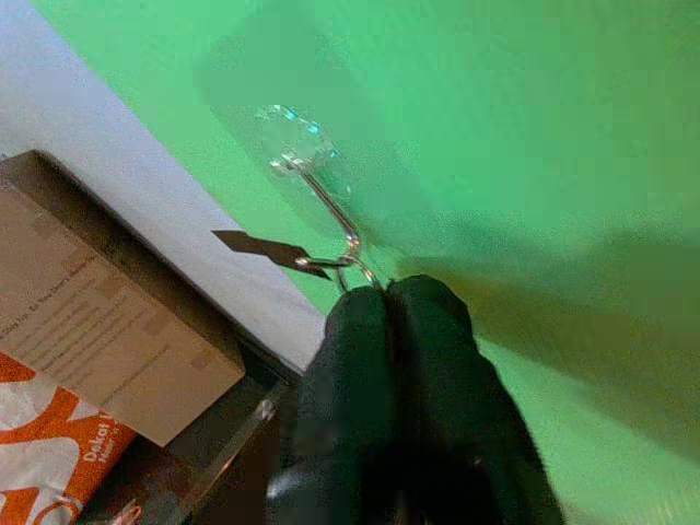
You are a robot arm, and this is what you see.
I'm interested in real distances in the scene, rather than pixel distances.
(1) Any idea how far the spot at (563, 329) is from the spot at (218, 404)?
Solution: 569mm
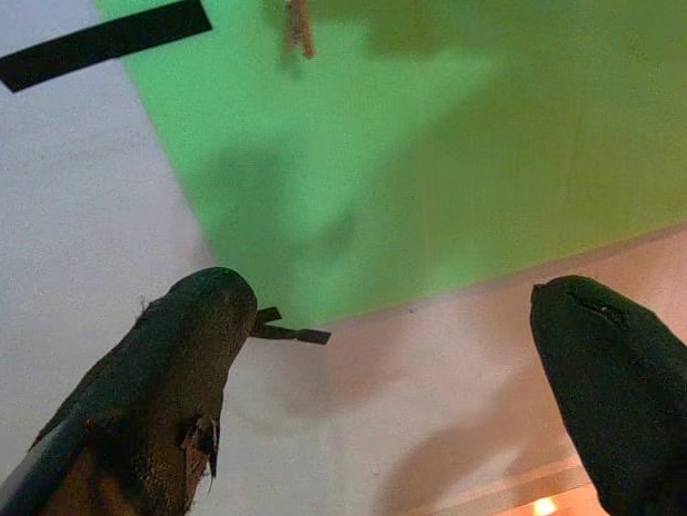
(2) Any idea how far the spot at (578, 88) is from the spot at (634, 458)?
Solution: 293mm
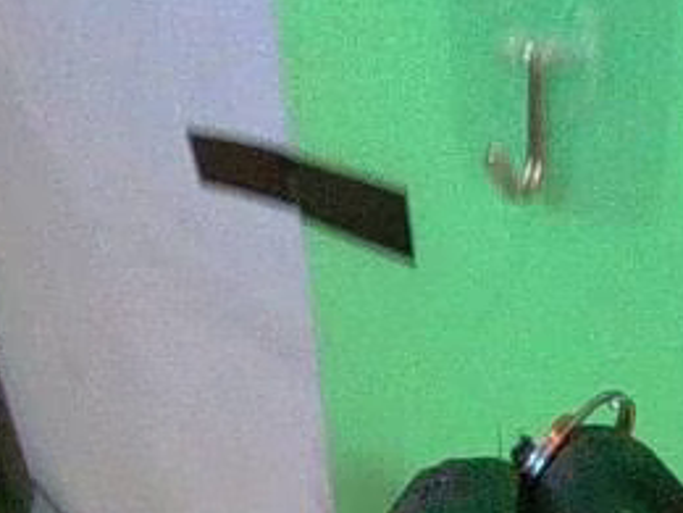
(3) Any idea how far the spot at (172, 6) is from the spot at (345, 419)?
Solution: 122mm
